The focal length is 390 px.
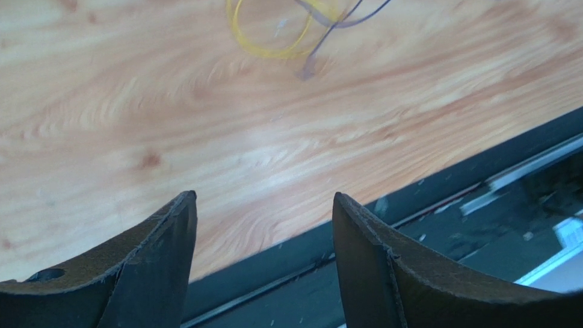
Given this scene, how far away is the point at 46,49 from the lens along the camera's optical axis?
1.071ft

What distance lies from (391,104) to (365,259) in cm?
37.2

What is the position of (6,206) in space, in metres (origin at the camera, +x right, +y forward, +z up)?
(-0.234, 0.303, -0.035)

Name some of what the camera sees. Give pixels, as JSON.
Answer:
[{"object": "yellow cable", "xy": [274, 53]}, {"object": "dark cable", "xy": [354, 23]}]

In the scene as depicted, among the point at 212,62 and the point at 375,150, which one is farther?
the point at 375,150

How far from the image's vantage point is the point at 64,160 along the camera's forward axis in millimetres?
322

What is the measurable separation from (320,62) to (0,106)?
0.305 meters

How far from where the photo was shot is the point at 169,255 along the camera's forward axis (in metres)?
0.105

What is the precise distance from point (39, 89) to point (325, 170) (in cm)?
27.8

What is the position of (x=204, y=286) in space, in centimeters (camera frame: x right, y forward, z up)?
(-8.1, 35.9, -11.3)

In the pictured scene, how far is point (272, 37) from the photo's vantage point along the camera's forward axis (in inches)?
16.04

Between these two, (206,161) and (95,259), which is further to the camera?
(206,161)

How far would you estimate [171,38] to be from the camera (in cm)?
36.8

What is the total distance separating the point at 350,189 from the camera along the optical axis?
41.9 cm

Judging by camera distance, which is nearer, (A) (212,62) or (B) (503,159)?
(A) (212,62)

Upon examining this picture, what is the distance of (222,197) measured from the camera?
0.369m

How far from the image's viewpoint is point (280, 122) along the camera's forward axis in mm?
399

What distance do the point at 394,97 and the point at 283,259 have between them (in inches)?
8.75
